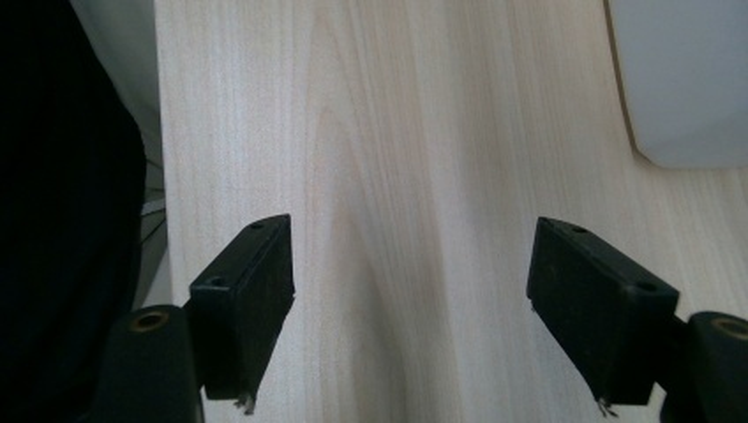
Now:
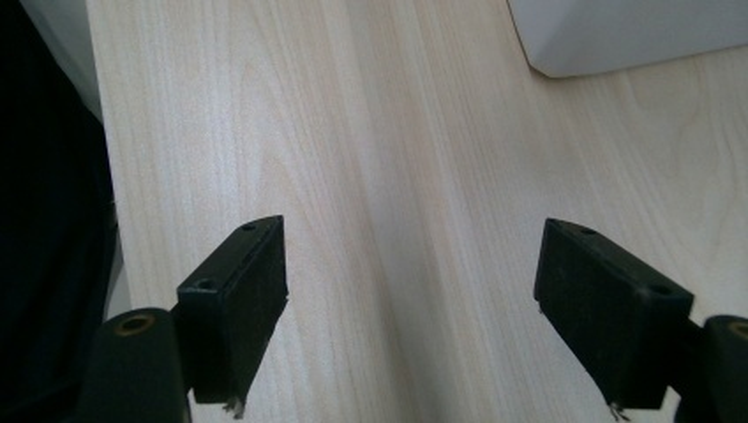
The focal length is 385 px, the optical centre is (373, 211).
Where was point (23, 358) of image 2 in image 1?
[43, 377]
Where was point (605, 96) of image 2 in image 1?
[710, 188]
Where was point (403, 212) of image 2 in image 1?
[480, 292]
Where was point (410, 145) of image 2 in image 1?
[494, 219]
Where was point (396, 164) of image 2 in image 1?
[477, 238]
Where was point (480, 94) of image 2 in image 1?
[576, 171]
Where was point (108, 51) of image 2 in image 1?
[173, 74]
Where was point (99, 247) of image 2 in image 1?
[128, 261]
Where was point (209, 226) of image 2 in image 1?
hidden
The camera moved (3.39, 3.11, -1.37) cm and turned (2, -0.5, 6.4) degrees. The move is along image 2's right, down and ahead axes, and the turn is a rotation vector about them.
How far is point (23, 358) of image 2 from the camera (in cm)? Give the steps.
In image 1: (43, 377)
Lens distortion: small
Corrected for the turn = (43, 377) rotated by (-2, 0.5, -6.4) degrees = (65, 428)
Shift in y = 428 - 358 = 70 px
Pixels from centre = 428 - 211 = 217 px
Depth = (focal length * move down - pixels from centre * move ahead) / shift = (385 * 3.11 - 217 * (-1.37)) / 70 = (1197.35 - (-297.29)) / 70 = 1494.64 / 70 = 21.4 cm
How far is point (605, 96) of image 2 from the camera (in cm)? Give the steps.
In image 1: (710, 188)
Lens distortion: small
Corrected for the turn = (710, 188) rotated by (-2, 0.5, -6.4) degrees = (711, 164)
Shift in x = 711 - 605 = 106 px
Pixels from centre = 711 - 373 = 338 px
Depth = (focal length * move right - pixels from centre * move ahead) / shift = (385 * 3.39 - 338 * (-1.37)) / 106 = (1305.15 - (-463.06)) / 106 = 1768.21 / 106 = 16.7 cm
